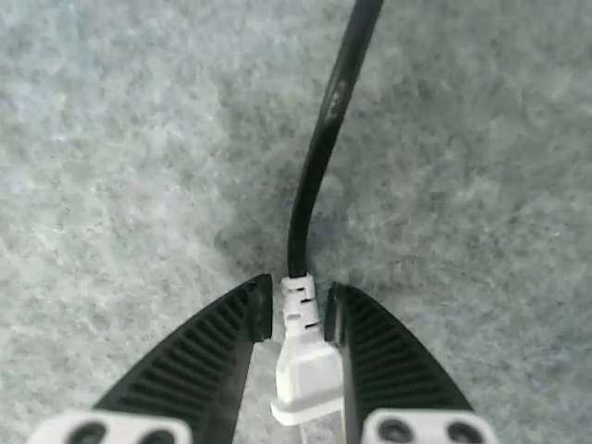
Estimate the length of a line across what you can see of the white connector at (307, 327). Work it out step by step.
Actual size ≈ 4.0 cm
Opposite edges: (307, 275), (307, 421)
Size in pixels = 421 - 275 = 146 px
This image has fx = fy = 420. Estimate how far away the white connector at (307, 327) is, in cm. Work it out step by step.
Depth = focal length * actual size / size in pixels = 420 * 4.0 / 146 = 11.5 cm
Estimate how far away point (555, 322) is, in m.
0.11
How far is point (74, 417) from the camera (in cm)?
7.2
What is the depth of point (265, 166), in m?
0.11
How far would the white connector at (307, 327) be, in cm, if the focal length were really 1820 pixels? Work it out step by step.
Depth = focal length * actual size / size in pixels = 1820 * 4.0 / 146 = 49.9 cm
